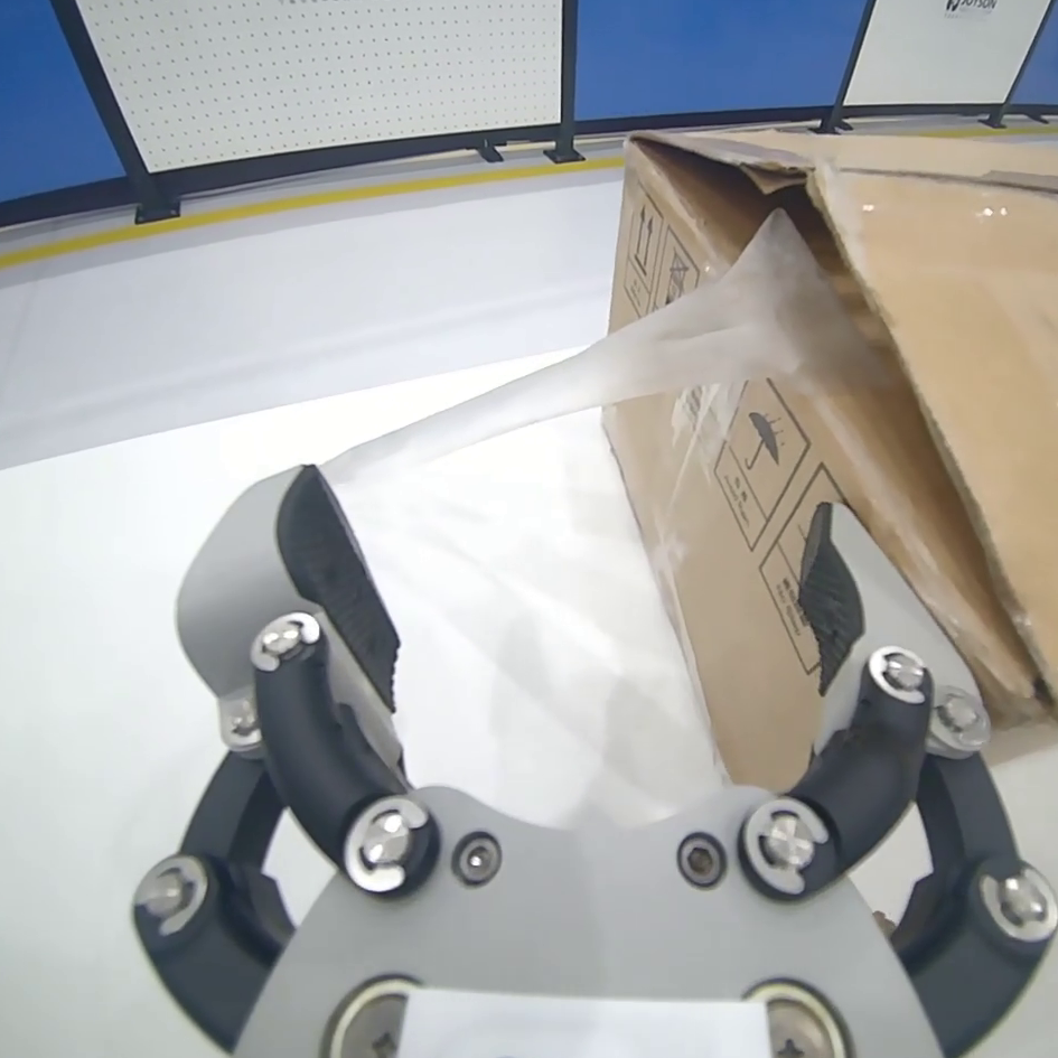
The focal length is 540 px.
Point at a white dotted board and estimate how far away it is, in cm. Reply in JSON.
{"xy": [227, 53], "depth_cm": 152.5}
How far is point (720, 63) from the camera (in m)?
2.19
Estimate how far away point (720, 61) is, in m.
2.19
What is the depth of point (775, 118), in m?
2.50
